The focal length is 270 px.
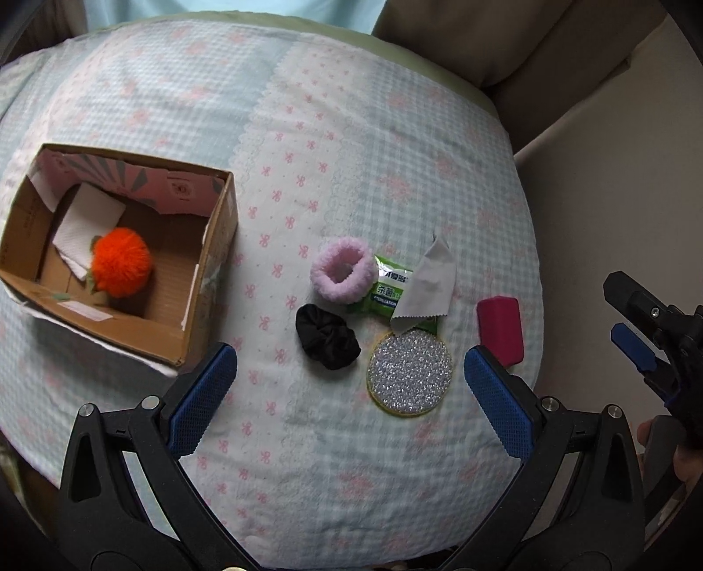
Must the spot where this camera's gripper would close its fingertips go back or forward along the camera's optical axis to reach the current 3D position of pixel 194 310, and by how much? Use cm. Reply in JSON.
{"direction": "forward", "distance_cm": 4.9}

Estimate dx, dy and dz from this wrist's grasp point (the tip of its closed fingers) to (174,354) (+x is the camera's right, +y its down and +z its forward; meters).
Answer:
(-0.137, 0.031, 0.039)

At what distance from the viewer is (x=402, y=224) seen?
35.8 centimetres

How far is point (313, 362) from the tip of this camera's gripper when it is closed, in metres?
0.172

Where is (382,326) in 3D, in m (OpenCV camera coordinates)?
(0.036, 0.068, 0.317)

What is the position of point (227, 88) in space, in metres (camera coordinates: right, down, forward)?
(-0.204, -0.297, 0.336)

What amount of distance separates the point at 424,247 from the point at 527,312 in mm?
228

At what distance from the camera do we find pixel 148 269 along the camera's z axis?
22.7 cm

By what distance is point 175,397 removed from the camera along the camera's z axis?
0.220 ft

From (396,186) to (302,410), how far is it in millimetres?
316

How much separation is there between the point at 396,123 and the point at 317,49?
24.5 cm

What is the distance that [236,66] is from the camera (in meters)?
0.351

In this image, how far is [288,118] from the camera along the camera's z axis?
13.81 inches

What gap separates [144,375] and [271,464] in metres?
0.173

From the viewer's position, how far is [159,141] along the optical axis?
0.934ft

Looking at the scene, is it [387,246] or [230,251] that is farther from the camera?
[387,246]

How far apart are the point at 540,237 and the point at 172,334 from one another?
78.3 centimetres

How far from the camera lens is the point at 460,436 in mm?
299

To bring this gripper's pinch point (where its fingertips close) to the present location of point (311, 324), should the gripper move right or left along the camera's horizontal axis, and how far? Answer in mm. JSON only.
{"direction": "left", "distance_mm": 41}

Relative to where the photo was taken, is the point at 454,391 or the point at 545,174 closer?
the point at 454,391

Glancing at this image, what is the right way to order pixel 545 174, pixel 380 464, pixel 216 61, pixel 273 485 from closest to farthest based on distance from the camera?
pixel 273 485 < pixel 380 464 < pixel 216 61 < pixel 545 174

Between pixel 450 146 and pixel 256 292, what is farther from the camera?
pixel 450 146

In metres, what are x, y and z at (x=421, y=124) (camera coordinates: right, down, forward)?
(0.123, -0.260, 0.426)

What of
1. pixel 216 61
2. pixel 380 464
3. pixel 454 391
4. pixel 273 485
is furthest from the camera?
pixel 216 61

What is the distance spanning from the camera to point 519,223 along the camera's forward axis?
434mm

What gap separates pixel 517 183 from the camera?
468mm

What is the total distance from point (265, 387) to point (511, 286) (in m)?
0.389
